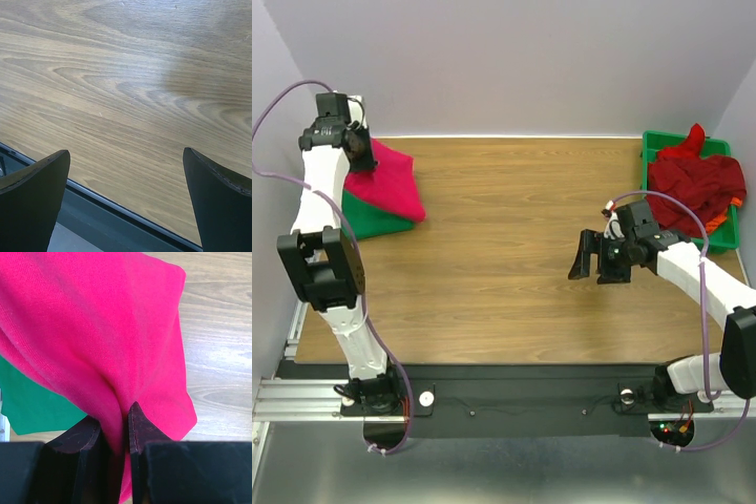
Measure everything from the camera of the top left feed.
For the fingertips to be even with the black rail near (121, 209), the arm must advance 2.6 centimeters.
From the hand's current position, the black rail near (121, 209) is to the left.
